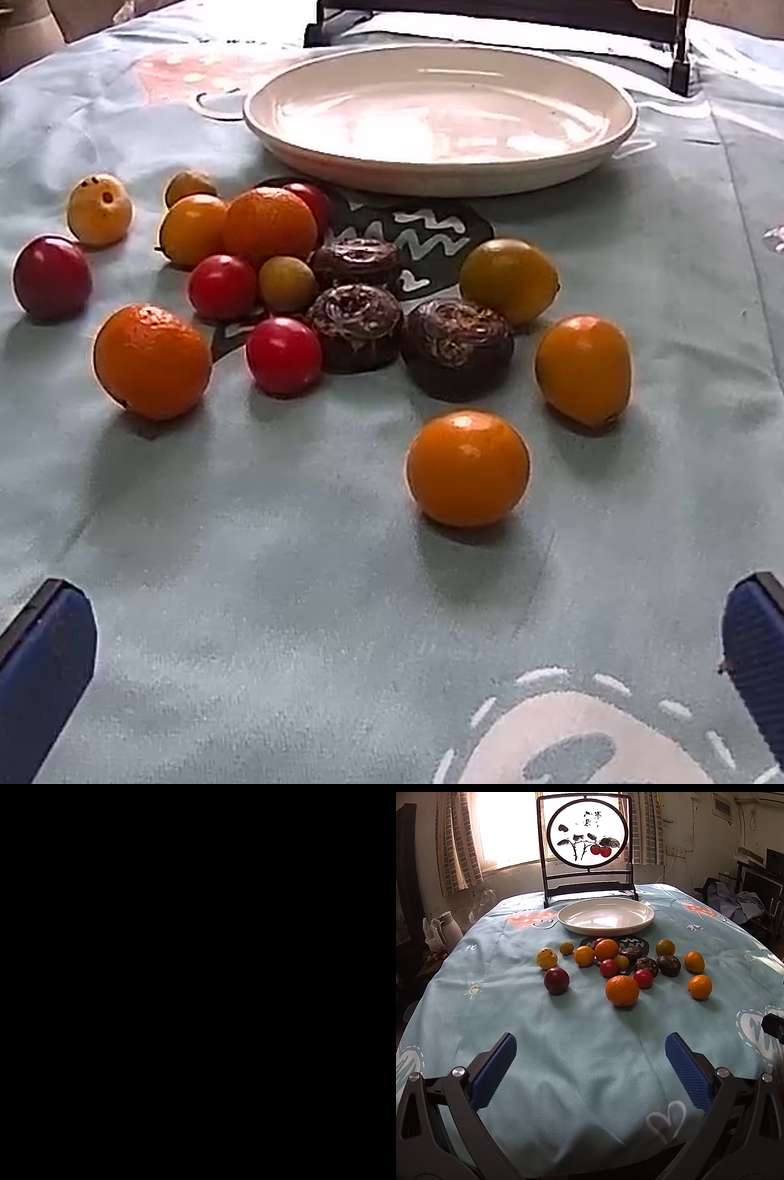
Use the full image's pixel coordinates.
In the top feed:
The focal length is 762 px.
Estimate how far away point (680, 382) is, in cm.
29.6
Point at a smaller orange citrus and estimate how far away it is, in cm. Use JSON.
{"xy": [466, 467], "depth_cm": 23.1}
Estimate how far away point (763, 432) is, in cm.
27.0
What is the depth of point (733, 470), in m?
0.255
